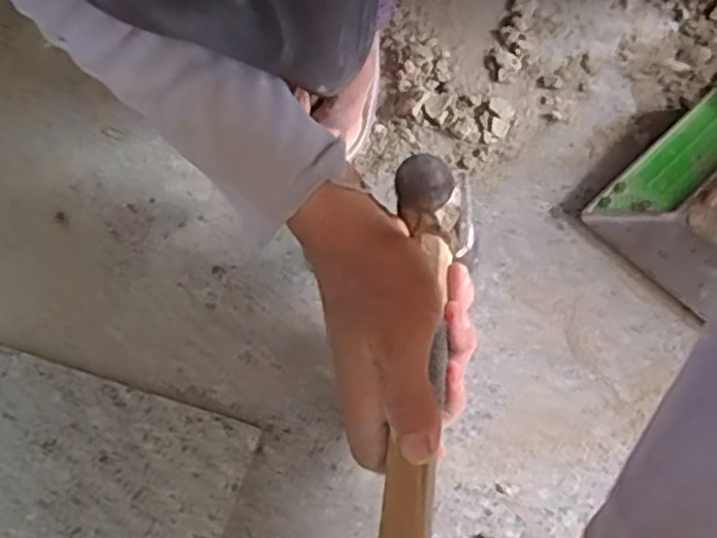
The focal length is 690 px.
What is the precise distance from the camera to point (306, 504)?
1.209 ft

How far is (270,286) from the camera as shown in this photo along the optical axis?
42.0 centimetres

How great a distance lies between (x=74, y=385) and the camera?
0.388 m

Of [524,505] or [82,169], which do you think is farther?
[82,169]

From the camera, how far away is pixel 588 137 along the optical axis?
0.461 metres

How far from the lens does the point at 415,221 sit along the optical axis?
349 millimetres

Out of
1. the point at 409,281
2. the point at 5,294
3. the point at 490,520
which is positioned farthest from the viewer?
the point at 5,294

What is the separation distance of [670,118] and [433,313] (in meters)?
0.257

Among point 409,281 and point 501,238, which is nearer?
point 409,281

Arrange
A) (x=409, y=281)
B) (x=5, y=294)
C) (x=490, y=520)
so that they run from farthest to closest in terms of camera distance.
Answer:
(x=5, y=294)
(x=490, y=520)
(x=409, y=281)

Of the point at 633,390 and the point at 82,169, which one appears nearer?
the point at 633,390

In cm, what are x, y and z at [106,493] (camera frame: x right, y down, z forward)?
(-13.3, 11.8, 36.4)

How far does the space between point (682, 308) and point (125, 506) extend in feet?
1.078

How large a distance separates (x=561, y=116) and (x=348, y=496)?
280 mm

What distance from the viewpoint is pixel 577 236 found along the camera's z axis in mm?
430

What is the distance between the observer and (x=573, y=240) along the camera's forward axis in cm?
42.9

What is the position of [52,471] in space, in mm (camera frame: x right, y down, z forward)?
(-164, 108, 368)

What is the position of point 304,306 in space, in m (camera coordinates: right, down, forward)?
(-0.032, 0.022, 0.415)

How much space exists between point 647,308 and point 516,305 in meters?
0.075

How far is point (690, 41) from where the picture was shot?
0.485 m

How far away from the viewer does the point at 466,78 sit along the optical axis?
0.482 meters

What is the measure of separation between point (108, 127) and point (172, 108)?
0.602 feet

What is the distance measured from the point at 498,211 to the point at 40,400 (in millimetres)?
293
